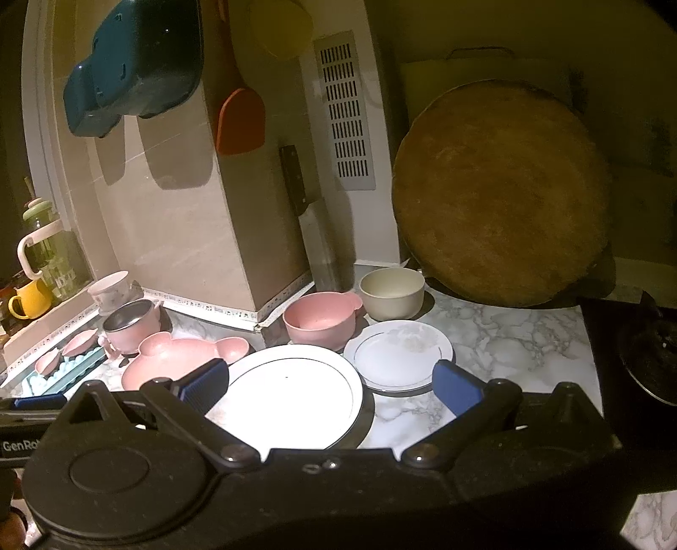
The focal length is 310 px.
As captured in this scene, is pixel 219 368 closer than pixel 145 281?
Yes

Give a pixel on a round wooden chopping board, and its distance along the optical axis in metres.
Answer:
(503, 194), 0.428 metres

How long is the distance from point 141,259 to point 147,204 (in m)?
0.16

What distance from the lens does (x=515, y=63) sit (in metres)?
0.40

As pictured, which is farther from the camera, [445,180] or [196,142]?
[445,180]

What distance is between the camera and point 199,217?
44.8 cm

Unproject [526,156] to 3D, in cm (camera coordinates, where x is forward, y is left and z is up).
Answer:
(37.9, -29.1, 19.8)

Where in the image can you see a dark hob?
(634, 364)

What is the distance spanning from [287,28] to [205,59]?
8.35 inches

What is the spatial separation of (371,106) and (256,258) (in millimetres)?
329

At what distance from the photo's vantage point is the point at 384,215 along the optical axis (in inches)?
22.76

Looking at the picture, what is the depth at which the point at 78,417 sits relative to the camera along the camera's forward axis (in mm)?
63

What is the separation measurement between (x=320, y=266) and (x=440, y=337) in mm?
262

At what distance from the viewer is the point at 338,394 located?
16.09 inches

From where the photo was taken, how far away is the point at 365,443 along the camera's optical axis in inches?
13.12

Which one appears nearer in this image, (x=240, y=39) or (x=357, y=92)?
(x=240, y=39)

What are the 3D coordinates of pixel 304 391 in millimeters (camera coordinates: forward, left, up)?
(424, 38, -144)

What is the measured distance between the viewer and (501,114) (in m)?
0.37

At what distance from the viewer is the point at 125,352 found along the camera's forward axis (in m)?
0.53
